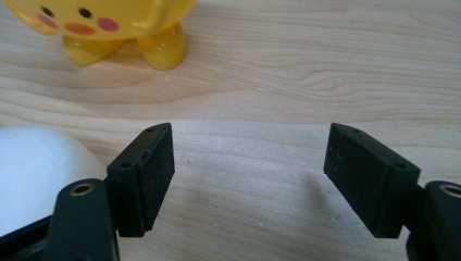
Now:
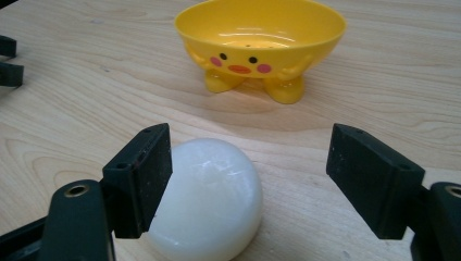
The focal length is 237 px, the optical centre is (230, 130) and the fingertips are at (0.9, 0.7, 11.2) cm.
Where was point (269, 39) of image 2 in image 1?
out of view
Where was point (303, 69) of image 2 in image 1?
[160, 21]
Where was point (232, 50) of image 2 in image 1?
[51, 1]
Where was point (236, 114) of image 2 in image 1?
[103, 89]
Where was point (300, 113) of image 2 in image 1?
[180, 79]
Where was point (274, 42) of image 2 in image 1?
out of view
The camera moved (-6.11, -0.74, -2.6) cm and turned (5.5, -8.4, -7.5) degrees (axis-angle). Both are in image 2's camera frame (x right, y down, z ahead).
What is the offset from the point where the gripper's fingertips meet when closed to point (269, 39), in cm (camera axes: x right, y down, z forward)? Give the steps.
Match in image 1: out of view, so can't triangulate
Estimated depth ≈ 21.1 cm
Right of the camera = (x - centre x) × depth / focal length = (269 - 230) × 21.1 / 237 = 3.5 cm
Down from the camera = (y - centre y) × depth / focal length = (39 - 130) × 21.1 / 237 = -8.1 cm
From the fingertips = (right, down, depth) - fingertips = (3.5, -8.1, 21.1) - (0.9, 0.7, 11.2) = (2.6, -8.8, 9.9) cm
Between the fingers? no
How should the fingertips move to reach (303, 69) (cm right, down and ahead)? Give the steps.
Match in image 1: (160, 21)
Lens distortion: small
Corrected for the turn = (160, 21) rotated by (-5.5, 8.4, 7.5) degrees = (211, 45)
Disparity in x = 211 - 303 = -92 px
Pixels from centre = 211 - 230 = -19 px
Depth = (focal length × move right - pixels from centre × move ahead) / disparity = (237 × (-6.11) - (-19) × (-2.6)) / (-92) = (-1448.07 - 49.4) / (-92) = -1497.47 / (-92) = 16.3 cm
Right of the camera = (x - centre x) × depth / focal length = (303 - 230) × 16.3 / 237 = 5.0 cm
Down from the camera = (y - centre y) × depth / focal length = (69 - 130) × 16.3 / 237 = -4.2 cm
From the fingertips = (right, down, depth) - fingertips = (5.0, -4.2, 16.3) - (0.9, 0.7, 11.2) = (4.1, -4.9, 5.1) cm
Between the fingers? no
